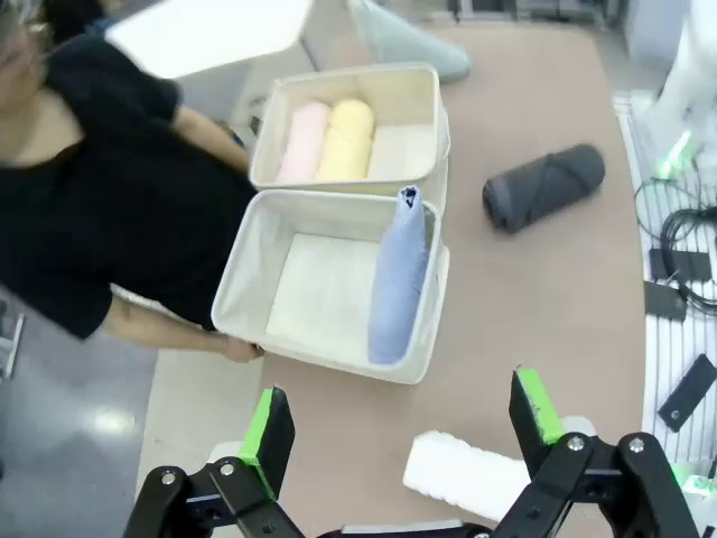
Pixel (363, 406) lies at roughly 23 inches from the camera.
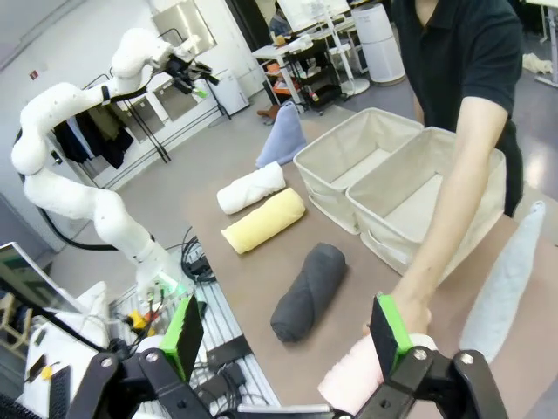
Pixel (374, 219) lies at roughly 22 inches from the camera.
